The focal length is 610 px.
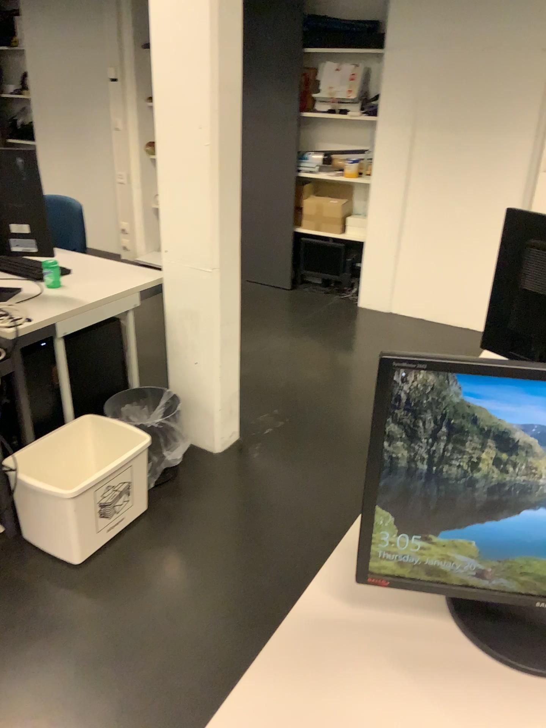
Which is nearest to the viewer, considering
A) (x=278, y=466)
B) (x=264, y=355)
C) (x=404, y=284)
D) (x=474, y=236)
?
(x=278, y=466)

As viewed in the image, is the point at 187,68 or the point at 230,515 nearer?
the point at 187,68

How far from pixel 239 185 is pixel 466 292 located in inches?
68.7

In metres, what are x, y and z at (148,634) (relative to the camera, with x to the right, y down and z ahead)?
(-0.36, 0.81, 1.76)

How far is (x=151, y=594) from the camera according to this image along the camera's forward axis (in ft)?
6.21

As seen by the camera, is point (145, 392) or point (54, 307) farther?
point (145, 392)

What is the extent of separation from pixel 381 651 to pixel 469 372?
43 centimetres

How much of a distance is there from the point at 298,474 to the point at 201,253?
978 millimetres

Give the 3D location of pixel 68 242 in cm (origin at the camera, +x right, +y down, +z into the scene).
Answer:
(-100, -56, 298)

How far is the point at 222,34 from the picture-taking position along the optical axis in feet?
6.59

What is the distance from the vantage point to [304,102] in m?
4.22

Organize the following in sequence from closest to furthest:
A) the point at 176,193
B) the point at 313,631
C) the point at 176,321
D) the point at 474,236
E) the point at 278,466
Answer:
the point at 313,631 < the point at 176,193 < the point at 176,321 < the point at 278,466 < the point at 474,236

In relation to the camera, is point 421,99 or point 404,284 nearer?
point 421,99

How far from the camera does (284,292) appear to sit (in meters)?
4.66

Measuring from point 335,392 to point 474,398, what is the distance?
7.84 feet

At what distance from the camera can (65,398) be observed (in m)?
2.22

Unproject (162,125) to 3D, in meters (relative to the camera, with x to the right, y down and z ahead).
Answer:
(-0.38, -0.80, 2.11)

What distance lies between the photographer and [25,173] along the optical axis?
6.90 feet

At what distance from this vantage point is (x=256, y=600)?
1883 millimetres

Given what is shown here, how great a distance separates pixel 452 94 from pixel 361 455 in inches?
91.1

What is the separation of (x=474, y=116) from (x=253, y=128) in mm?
1585

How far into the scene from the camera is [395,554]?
0.88 m

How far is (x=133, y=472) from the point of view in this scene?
2.14 meters
